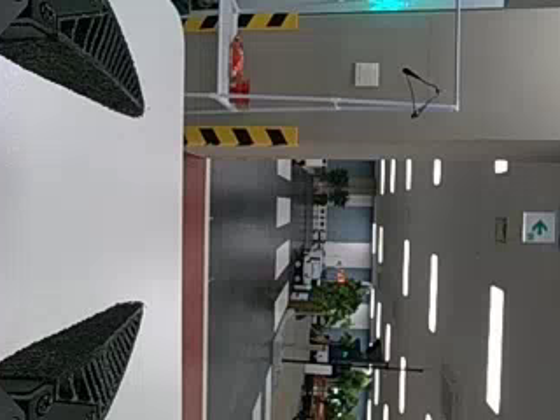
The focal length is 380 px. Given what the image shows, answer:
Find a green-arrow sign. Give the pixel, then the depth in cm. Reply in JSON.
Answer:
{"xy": [539, 228], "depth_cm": 274.2}

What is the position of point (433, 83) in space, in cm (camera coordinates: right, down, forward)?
(80.5, -66.7, 195.6)

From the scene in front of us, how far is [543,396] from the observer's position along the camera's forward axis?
2.92m

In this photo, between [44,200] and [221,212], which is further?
[221,212]

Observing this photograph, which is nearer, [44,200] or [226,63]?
[44,200]

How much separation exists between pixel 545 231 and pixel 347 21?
2117 mm

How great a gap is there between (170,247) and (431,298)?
6440 millimetres

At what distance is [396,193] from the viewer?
9.00m

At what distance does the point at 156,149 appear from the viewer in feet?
1.45

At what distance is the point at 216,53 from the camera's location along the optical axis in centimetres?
210.6

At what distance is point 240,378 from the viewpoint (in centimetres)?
427.5

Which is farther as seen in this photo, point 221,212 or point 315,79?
point 221,212

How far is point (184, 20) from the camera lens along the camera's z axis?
2.13m

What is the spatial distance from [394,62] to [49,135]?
6.614 ft

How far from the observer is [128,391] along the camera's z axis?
39.5 cm

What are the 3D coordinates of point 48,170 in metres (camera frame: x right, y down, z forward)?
(-0.169, -0.029, 0.280)

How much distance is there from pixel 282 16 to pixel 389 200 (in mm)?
7434

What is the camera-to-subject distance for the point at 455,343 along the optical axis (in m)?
5.04
